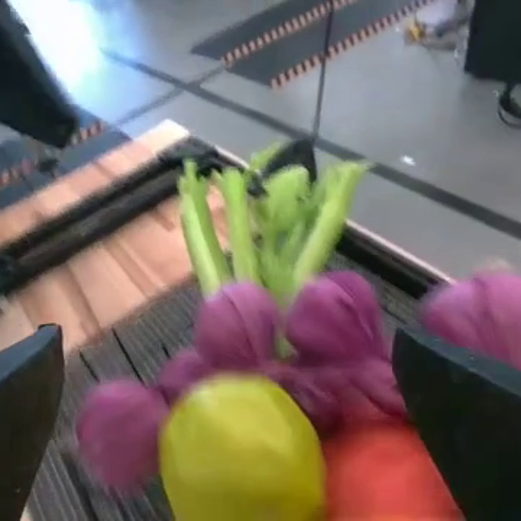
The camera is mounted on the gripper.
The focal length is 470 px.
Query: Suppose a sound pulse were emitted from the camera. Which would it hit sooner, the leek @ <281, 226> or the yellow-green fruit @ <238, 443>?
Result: the yellow-green fruit
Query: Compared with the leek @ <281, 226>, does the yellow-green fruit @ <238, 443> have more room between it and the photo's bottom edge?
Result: no
